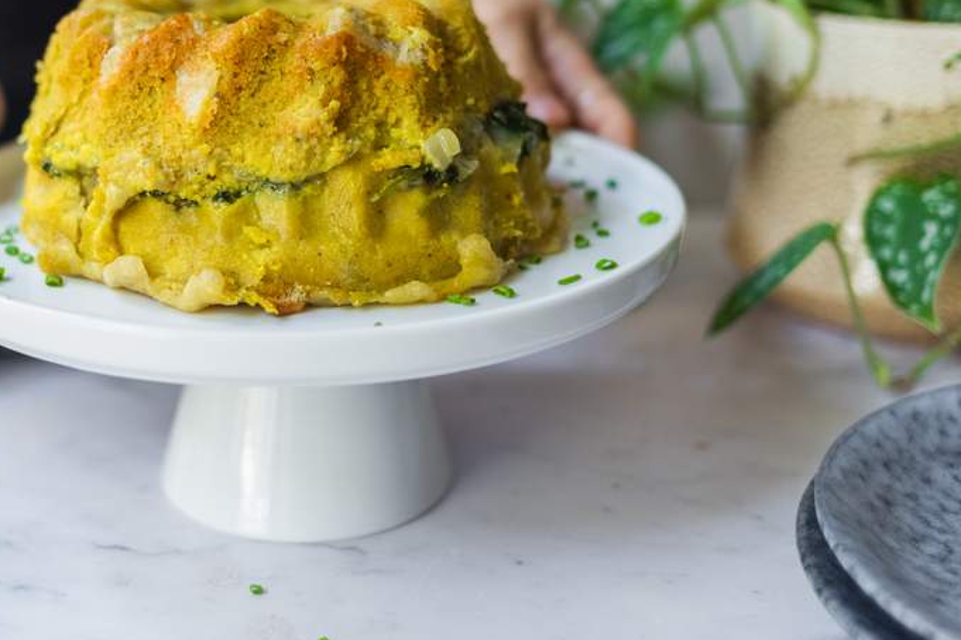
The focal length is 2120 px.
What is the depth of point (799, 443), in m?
0.88
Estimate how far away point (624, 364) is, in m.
0.96
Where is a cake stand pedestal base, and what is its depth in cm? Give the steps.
Location: (306, 458)
Opposite edges: (165, 461), (448, 456)
Size in the image = √((448 - 165)² + (461 - 456)²) = 283 px
Actual size ≈ 10.9 cm
Distance from the camera = focal length · actual size / size in the image = 2120 · 10.9 / 283 = 81.7 cm
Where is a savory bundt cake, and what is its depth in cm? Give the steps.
Location: (285, 144)
Opposite edges: (21, 134), (548, 154)
Size in the image = √((548 - 21)² + (154 - 134)²) = 527 px
Actual size ≈ 19.8 cm
Distance from the camera = focal length · actual size / size in the image = 2120 · 19.8 / 527 = 79.7 cm
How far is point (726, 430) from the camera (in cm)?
89.2
